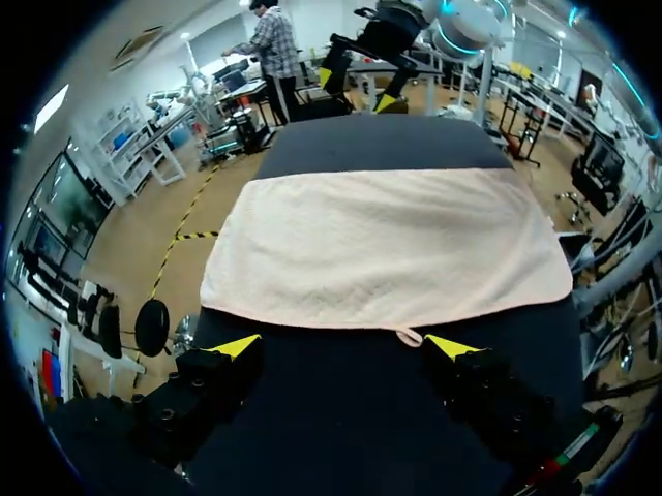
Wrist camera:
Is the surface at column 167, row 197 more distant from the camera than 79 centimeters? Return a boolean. True
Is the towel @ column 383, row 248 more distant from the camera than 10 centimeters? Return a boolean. True
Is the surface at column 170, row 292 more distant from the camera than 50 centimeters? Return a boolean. True
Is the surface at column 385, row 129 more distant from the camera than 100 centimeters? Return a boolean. False
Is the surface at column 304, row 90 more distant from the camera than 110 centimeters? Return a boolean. True
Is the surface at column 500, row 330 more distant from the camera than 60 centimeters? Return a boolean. False
